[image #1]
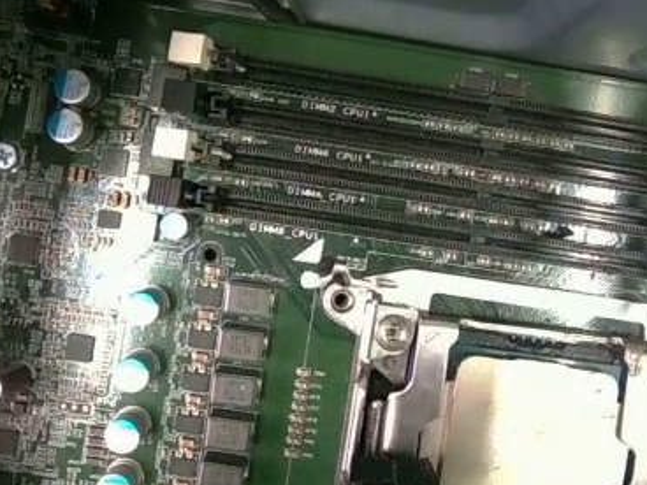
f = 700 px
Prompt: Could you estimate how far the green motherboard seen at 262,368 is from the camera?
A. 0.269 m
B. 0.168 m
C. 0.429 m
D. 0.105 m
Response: B

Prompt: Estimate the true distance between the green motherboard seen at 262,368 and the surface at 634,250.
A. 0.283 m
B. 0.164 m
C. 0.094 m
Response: C

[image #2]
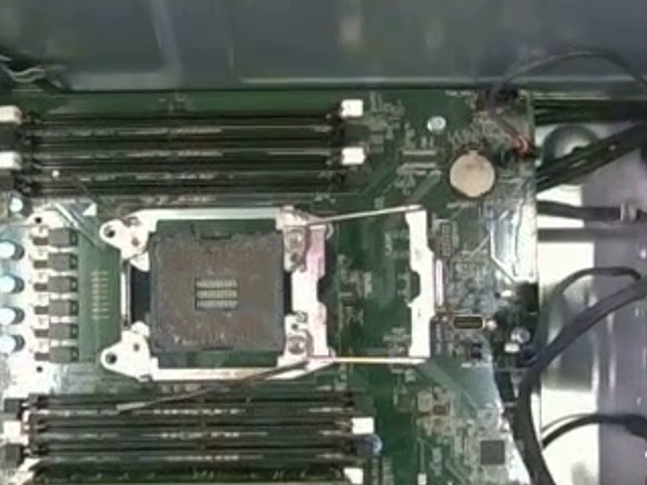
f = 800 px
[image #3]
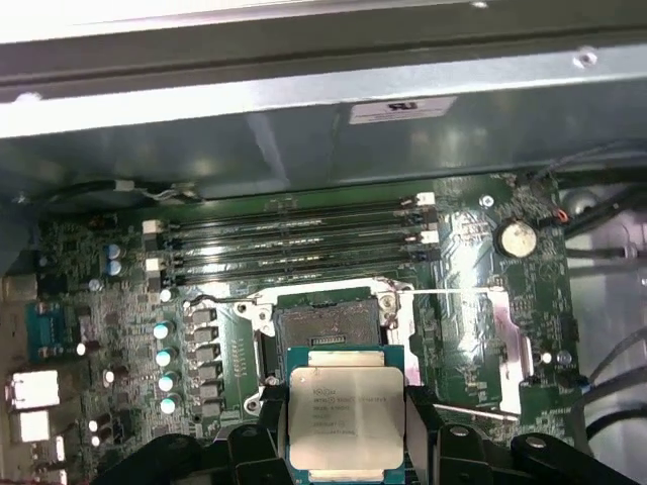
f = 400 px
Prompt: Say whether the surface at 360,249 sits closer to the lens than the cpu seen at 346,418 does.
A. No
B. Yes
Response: A

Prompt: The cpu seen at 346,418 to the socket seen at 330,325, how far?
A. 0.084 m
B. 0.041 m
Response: A

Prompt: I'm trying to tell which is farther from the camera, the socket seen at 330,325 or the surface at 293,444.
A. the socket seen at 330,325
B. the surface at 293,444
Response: A

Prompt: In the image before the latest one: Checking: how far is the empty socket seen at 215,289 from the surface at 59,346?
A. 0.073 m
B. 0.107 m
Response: A

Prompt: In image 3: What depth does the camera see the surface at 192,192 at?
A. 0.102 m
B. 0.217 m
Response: B

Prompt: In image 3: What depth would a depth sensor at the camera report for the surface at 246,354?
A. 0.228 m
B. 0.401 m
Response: A

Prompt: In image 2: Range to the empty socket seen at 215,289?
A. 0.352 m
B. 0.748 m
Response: A

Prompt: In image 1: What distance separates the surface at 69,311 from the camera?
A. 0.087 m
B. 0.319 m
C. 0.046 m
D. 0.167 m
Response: D

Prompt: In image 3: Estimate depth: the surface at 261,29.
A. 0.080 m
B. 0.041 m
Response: A

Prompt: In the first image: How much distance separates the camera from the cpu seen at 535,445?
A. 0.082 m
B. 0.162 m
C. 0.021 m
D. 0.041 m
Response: B

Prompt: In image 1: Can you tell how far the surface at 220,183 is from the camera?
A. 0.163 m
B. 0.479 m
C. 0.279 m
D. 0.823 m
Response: A

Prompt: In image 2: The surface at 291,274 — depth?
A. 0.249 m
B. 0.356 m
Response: B

